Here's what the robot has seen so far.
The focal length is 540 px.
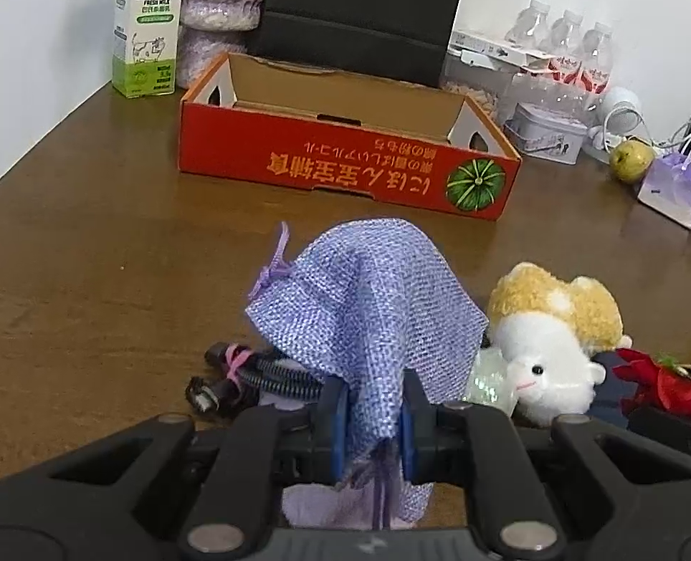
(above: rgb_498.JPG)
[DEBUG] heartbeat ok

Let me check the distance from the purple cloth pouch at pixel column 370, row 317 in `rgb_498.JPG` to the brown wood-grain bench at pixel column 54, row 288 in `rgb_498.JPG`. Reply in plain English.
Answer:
Straight-line distance, the purple cloth pouch at pixel column 370, row 317 in `rgb_498.JPG` to the brown wood-grain bench at pixel column 54, row 288 in `rgb_498.JPG`: 0.270 m.
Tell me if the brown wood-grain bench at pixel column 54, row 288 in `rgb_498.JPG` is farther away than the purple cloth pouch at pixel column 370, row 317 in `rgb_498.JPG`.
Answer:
yes
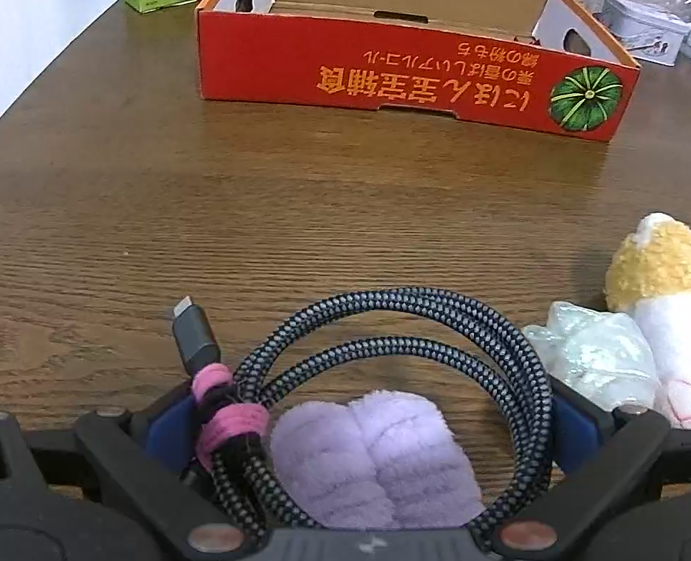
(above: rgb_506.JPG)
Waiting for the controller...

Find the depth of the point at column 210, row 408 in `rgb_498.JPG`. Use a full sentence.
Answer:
Seen from the camera, the point at column 210, row 408 in `rgb_498.JPG` lies at a depth of 0.254 m.
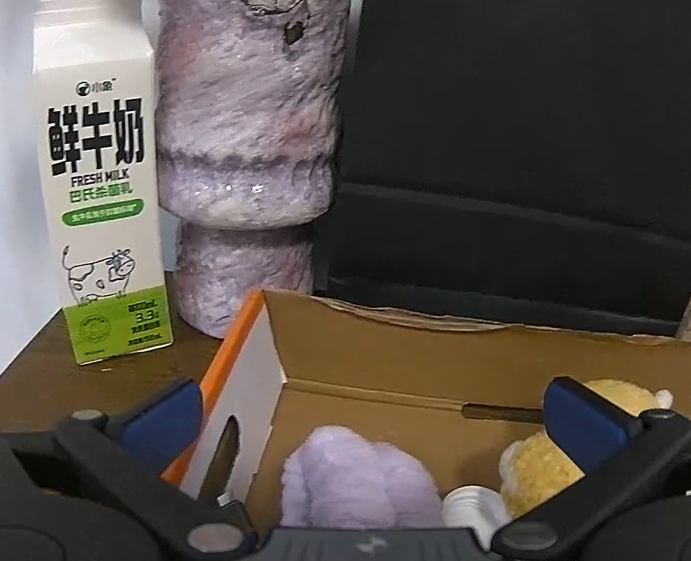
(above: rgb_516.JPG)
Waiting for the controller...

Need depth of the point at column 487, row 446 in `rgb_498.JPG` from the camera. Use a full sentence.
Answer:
The camera sees the point at column 487, row 446 in `rgb_498.JPG` at a depth of 0.086 m.
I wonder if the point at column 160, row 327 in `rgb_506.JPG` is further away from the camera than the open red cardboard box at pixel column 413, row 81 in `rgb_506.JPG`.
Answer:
no
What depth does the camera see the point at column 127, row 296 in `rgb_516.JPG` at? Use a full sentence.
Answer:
The point at column 127, row 296 in `rgb_516.JPG` has a depth from the camera of 0.331 m.
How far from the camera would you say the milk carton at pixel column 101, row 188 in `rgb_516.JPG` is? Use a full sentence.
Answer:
In camera coordinates, the milk carton at pixel column 101, row 188 in `rgb_516.JPG` has a depth of 0.290 m.
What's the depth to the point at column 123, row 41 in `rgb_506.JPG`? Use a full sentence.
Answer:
Looking through the camera, the point at column 123, row 41 in `rgb_506.JPG` is about 0.451 m away.
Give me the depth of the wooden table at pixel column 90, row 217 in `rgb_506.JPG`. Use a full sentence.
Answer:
From the lens, the wooden table at pixel column 90, row 217 in `rgb_506.JPG` is about 0.280 m away.
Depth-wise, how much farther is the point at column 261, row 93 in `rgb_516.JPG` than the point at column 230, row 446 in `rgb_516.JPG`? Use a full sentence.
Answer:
The extra depth of the point at column 261, row 93 in `rgb_516.JPG` over the point at column 230, row 446 in `rgb_516.JPG` is 0.046 m.
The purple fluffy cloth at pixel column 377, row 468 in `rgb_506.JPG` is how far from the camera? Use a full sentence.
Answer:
As far as I can tell, the purple fluffy cloth at pixel column 377, row 468 in `rgb_506.JPG` is 0.152 m from the camera.
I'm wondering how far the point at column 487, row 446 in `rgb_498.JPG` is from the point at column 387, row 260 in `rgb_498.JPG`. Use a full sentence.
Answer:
The direct distance between the point at column 387, row 260 in `rgb_498.JPG` and the point at column 487, row 446 in `rgb_498.JPG` works out to 0.088 m.
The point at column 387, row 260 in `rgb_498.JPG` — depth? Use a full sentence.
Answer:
The depth of the point at column 387, row 260 in `rgb_498.JPG` is 0.166 m.
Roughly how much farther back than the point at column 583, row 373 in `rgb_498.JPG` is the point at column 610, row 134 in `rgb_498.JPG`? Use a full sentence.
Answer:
Measured from the camera, the point at column 610, row 134 in `rgb_498.JPG` sits behind the point at column 583, row 373 in `rgb_498.JPG` by 0.520 m.
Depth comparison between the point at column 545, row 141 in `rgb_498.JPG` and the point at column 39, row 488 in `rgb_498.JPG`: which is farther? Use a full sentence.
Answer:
Looking at the point at column 545, row 141 in `rgb_498.JPG` and the point at column 39, row 488 in `rgb_498.JPG`, the one further back is the point at column 545, row 141 in `rgb_498.JPG`.
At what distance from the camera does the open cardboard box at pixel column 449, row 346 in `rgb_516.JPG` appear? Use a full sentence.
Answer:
The camera sees the open cardboard box at pixel column 449, row 346 in `rgb_516.JPG` at a depth of 0.314 m.
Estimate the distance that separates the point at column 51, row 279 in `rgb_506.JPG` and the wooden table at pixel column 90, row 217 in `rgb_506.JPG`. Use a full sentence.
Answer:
The 3D distance between the point at column 51, row 279 in `rgb_506.JPG` and the wooden table at pixel column 90, row 217 in `rgb_506.JPG` comes to 0.049 m.
